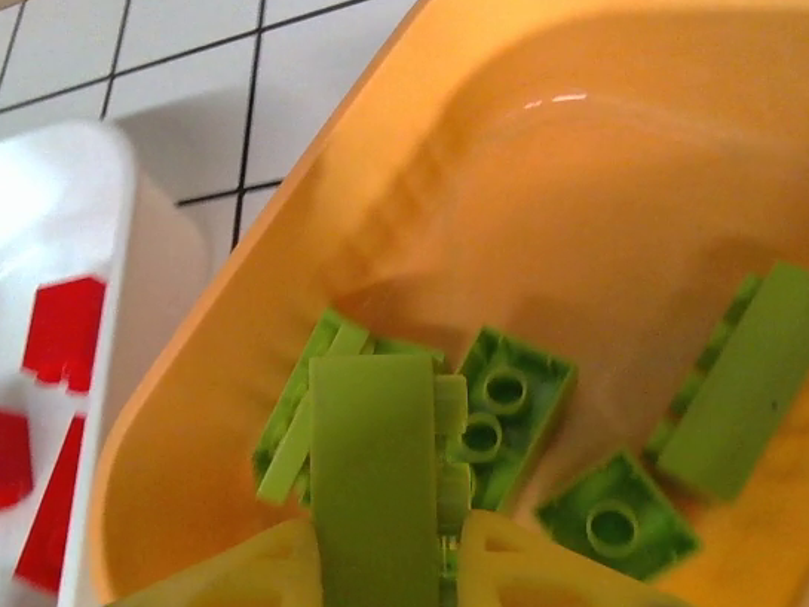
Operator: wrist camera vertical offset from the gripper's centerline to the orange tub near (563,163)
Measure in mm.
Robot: up: 33
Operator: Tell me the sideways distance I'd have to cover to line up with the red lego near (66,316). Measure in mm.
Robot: left: 129
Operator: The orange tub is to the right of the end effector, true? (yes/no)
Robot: Yes
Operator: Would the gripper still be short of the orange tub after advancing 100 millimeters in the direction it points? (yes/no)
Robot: Yes
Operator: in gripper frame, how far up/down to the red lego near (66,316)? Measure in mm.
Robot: down: 27
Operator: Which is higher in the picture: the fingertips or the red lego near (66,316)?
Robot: The red lego near (66,316)
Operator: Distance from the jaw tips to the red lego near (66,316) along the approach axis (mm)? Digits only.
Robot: 149
